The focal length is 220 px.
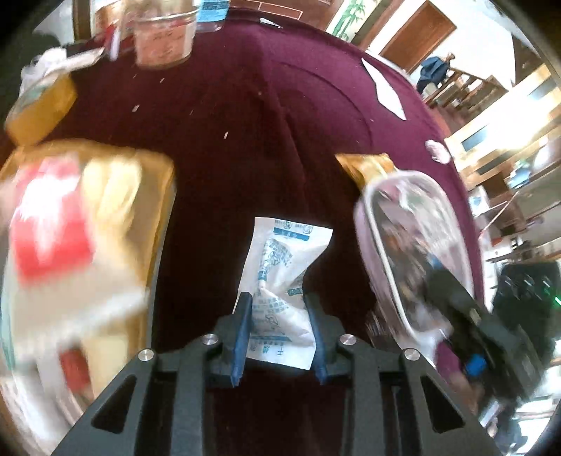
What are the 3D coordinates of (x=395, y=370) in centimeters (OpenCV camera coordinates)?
(4.4, 4.8, 6.1)

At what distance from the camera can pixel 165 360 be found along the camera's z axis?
0.066 metres

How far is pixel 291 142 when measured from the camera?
0.202 metres

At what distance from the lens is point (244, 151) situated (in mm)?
182

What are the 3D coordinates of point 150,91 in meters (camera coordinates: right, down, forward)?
(-0.144, -0.171, 0.169)

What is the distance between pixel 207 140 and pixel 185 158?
0.093ft

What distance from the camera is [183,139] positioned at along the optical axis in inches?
6.53

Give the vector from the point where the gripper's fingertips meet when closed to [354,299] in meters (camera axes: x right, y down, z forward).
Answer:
(0.067, 0.015, 0.043)

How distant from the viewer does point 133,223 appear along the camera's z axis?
0.095 m

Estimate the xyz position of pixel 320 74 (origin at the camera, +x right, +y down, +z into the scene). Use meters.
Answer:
(0.073, -0.280, 0.276)

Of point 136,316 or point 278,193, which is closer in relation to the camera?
point 136,316

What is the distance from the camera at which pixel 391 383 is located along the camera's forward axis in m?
0.061

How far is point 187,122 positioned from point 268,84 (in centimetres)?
12.5

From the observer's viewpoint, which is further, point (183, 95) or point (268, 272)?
point (183, 95)

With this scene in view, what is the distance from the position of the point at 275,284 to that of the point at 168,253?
0.082 metres

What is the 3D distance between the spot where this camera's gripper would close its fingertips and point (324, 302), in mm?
53

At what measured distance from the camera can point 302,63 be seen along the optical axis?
0.272 meters

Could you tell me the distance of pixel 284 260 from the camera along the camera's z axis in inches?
4.55

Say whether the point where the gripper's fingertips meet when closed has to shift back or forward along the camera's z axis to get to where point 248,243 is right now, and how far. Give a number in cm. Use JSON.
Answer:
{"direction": "forward", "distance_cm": 2.8}

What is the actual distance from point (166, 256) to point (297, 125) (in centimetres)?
18.8

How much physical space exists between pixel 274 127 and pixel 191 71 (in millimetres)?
145

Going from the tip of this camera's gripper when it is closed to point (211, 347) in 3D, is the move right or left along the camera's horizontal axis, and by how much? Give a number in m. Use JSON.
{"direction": "left", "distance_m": 0.025}

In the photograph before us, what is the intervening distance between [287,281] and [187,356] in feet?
0.201

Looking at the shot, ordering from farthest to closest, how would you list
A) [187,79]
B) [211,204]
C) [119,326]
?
[187,79]
[211,204]
[119,326]

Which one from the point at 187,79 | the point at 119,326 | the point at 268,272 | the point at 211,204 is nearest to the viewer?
the point at 119,326

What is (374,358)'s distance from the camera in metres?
0.065

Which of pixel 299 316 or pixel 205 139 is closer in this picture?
pixel 299 316
